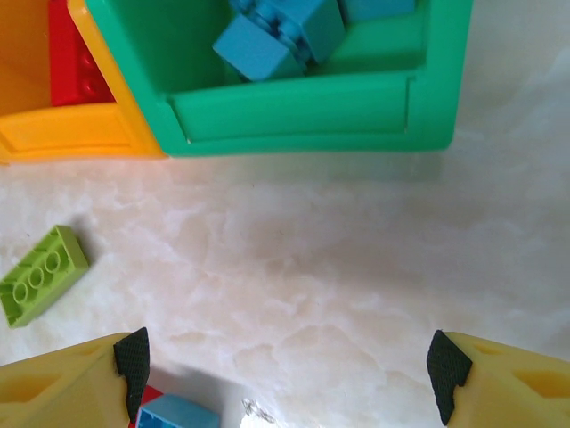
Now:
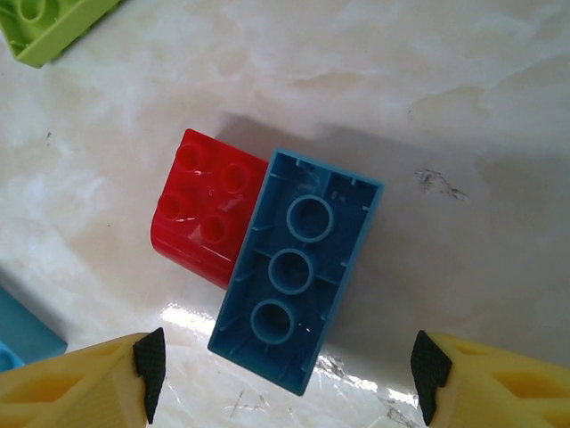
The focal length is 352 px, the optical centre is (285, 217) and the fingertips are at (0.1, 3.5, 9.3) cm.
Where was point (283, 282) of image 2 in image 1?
out of view
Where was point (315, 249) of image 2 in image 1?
out of view
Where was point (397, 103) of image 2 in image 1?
[227, 354]
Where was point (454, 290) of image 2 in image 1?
out of view
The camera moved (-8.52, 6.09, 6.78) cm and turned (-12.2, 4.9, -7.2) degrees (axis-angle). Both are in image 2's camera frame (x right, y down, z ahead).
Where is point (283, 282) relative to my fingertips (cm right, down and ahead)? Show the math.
In image 1: out of view, so can't triangulate
Depth ≈ 10.2 cm
Right of the camera = (x - centre x) × depth / focal length = (283 - 285) × 10.2 / 352 = -0.1 cm
Down from the camera = (y - centre y) × depth / focal length = (282 - 217) × 10.2 / 352 = 1.9 cm
From the fingertips = (right, down, depth) - fingertips = (-0.1, 1.9, 10.2) - (0.1, 3.5, 9.3) = (-0.2, -1.6, 0.9) cm
Would closing now pinch that exact spot? no
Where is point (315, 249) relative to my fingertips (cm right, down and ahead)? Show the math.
In image 1: out of view, so can't triangulate
Depth ≈ 10.2 cm
Right of the camera = (x - centre x) × depth / focal length = (315 - 285) × 10.2 / 352 = 0.9 cm
Down from the camera = (y - centre y) × depth / focal length = (249 - 217) × 10.2 / 352 = 0.9 cm
From the fingertips = (right, down, depth) - fingertips = (0.9, 0.9, 10.2) - (0.1, 3.5, 9.3) = (0.8, -2.6, 0.9) cm
Would closing now pinch that exact spot? no
